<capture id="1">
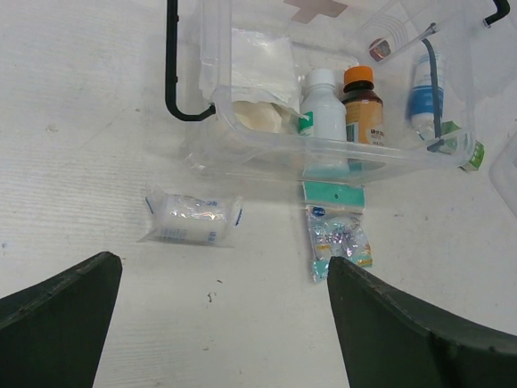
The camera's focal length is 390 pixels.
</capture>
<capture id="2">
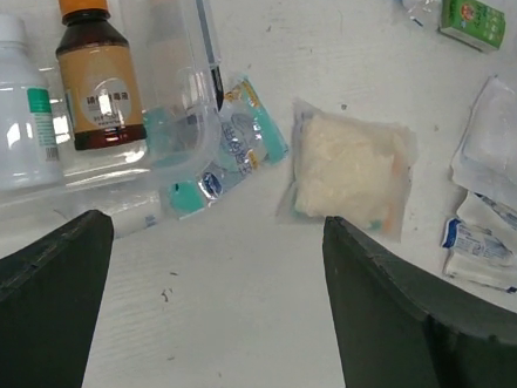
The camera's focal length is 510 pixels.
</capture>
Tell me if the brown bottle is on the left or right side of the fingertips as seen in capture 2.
left

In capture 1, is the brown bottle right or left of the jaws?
right

